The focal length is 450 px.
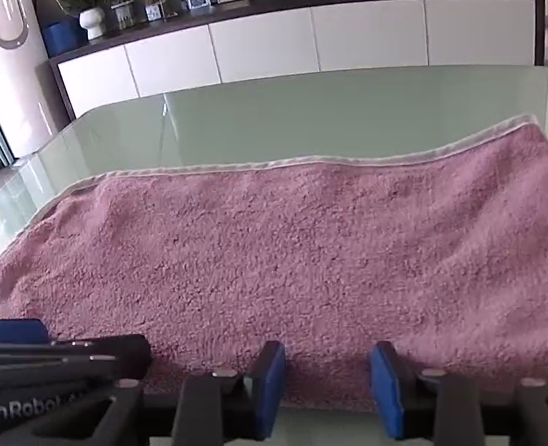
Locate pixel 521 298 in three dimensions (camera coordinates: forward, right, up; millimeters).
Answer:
(139, 85, -25)

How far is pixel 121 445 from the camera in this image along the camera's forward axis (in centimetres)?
7.0

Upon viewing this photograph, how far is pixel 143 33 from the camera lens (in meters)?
1.736

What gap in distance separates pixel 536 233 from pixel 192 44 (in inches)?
68.85

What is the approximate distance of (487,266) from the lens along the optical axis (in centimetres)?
15.5

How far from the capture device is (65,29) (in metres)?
1.926

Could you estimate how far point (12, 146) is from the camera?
6.958ft

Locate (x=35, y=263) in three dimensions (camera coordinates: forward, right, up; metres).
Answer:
(0.229, -0.133, -0.020)

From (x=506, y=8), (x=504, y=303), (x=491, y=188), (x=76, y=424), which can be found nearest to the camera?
(x=76, y=424)

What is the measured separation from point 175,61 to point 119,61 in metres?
0.278

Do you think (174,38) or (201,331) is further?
(174,38)

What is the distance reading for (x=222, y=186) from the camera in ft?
0.808

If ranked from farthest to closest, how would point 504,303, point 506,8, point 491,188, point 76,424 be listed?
point 506,8 > point 491,188 > point 504,303 > point 76,424

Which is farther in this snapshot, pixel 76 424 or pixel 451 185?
pixel 451 185

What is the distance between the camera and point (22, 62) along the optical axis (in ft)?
6.216

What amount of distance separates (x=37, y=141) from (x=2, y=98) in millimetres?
306

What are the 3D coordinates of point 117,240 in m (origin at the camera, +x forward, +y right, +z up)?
(0.225, -0.081, -0.008)

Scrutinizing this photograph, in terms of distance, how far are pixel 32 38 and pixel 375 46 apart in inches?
64.96

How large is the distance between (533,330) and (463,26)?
154.9cm

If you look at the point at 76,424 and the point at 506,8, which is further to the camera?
the point at 506,8

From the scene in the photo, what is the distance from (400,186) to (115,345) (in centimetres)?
14.4

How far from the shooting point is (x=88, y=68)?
73.40 inches

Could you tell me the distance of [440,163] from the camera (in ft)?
0.717
